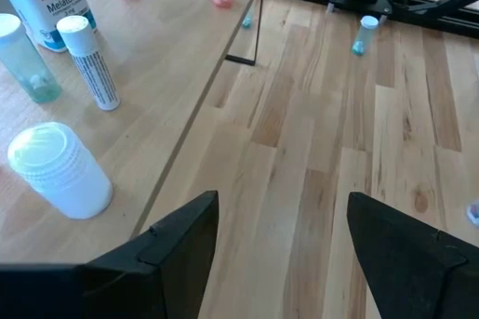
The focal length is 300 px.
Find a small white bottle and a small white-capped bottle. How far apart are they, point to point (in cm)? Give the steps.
Small white bottle: pixel (76, 32), depth ≈ 18.1 cm
Small white-capped bottle: pixel (51, 160), depth ≈ 14.8 cm
Difference in the image plane ≈ 7.8 cm
Depth difference = 18.1 - 14.8 = 3.3 cm
Distance = √(difference in the image plane² + depth difference²) = √(7.8² + 3.3²) = 8.5 cm
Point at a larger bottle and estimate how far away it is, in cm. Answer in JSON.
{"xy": [43, 2], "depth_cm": 23.6}
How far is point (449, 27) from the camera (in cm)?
59.4
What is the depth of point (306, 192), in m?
0.38
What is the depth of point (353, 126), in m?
0.45
